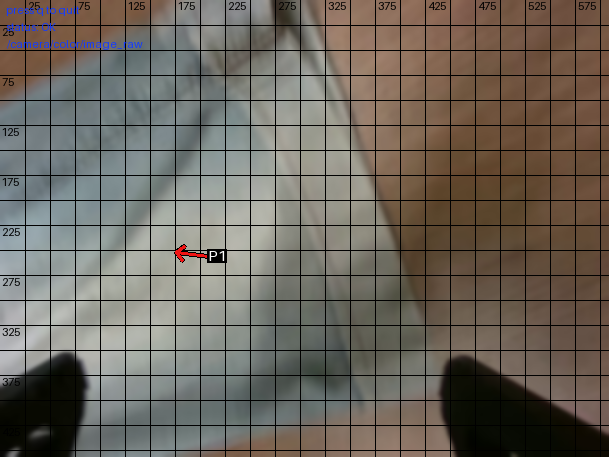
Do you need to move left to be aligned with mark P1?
yep
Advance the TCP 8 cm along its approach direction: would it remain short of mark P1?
yep
